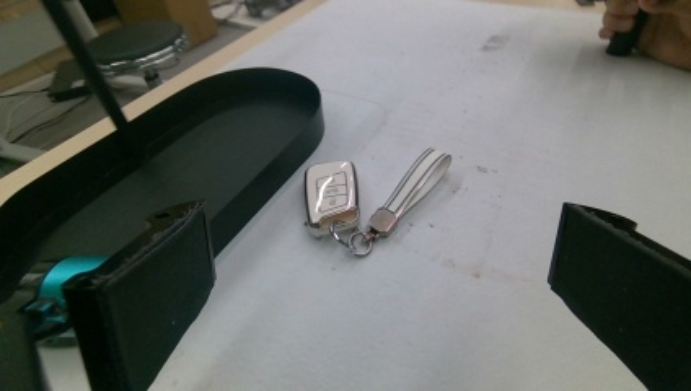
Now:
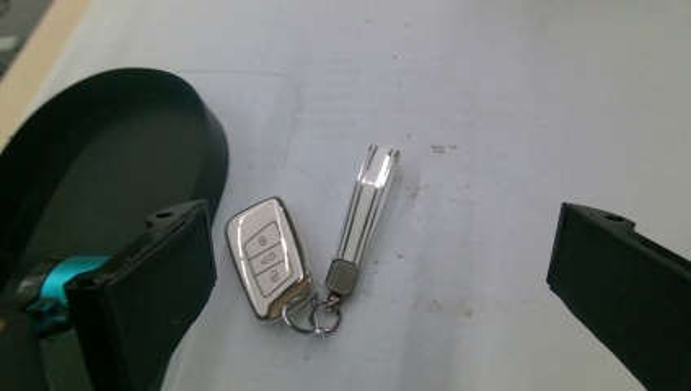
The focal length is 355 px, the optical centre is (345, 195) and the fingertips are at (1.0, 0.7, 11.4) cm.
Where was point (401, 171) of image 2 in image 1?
[448, 175]
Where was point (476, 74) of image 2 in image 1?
[525, 133]
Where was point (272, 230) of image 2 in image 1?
[341, 176]
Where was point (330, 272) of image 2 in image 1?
[374, 215]
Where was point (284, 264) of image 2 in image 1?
[342, 197]
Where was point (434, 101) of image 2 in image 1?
[487, 142]
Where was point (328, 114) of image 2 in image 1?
[403, 131]
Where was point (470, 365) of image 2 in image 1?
[467, 310]
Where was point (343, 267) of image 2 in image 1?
[385, 214]
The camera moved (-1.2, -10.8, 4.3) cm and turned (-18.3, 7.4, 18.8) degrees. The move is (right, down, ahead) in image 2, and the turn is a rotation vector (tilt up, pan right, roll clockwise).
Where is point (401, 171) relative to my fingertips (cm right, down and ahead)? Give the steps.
Same point in image 1: (448, 175)
Lens distortion: small
Without the rotation = (448, 175) rotated by (18.3, -7.4, -18.8) degrees = (375, 32)
Disparity in y = 32 - 171 = -139 px
Pixels from centre = 32 - 195 = -163 px
Depth = (focal length × move down - pixels from centre × move ahead) / disparity = (355 × (-10.8) - (-163) × 4.3) / (-139) = (-3834 - (-700.9)) / (-139) = -3133.1 / (-139) = 22.5 cm
Right of the camera = (x - centre x) × depth / focal length = (401 - 345) × 22.5 / 355 = 3.5 cm
Down from the camera = (y - centre y) × depth / focal length = (171 - 195) × 22.5 / 355 = -1.5 cm
From the fingertips = (right, down, depth) - fingertips = (3.5, -1.5, 22.5) - (1.0, 0.7, 11.4) = (2.5, -2.2, 11.1) cm
Between the fingers? no
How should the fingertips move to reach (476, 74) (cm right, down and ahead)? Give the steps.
Same point in image 1: (525, 133)
Lens distortion: small
Without the rotation = (525, 133) rotated by (18.3, -7.4, -18.8) degrees = (441, -41)
Disparity in y = -41 - 74 = -115 px
Pixels from centre = -41 - 195 = -236 px
Depth = (focal length × move down - pixels from centre × move ahead) / disparity = (355 × (-10.8) - (-236) × 4.3) / (-115) = (-3834 - (-1014.8)) / (-115) = -2819.2 / (-115) = 24.5 cm
Right of the camera ≈ 9.1 cm
Down from the camera ≈ -8.5 cm
From the fingertips = (right, down, depth) - fingertips = (9.1, -8.5, 24.5) - (1.0, 0.7, 11.4) = (8.1, -9.2, 13.1) cm
Between the fingers? no
